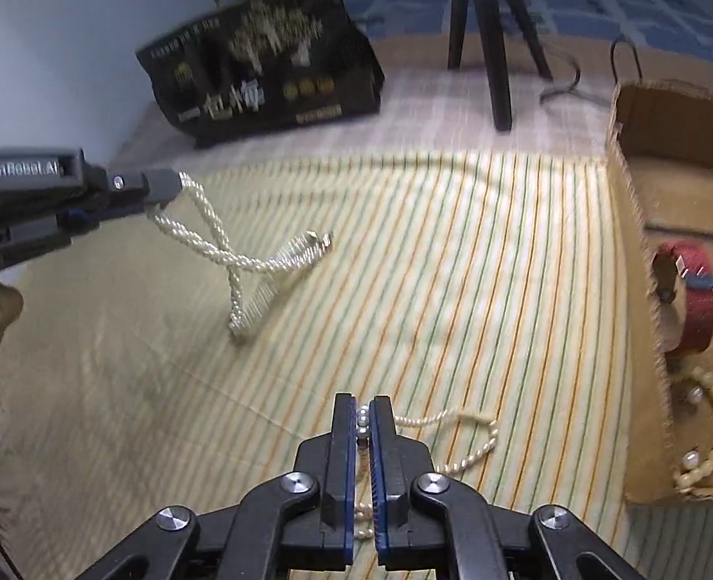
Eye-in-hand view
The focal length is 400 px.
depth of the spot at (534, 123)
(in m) About 0.298 m.
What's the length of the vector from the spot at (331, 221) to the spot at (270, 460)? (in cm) About 17.2 cm.
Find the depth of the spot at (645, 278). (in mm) About 136 mm.
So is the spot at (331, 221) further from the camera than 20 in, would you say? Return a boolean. False
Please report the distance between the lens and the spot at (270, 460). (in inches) About 8.1 in.
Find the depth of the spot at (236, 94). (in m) About 0.361 m.
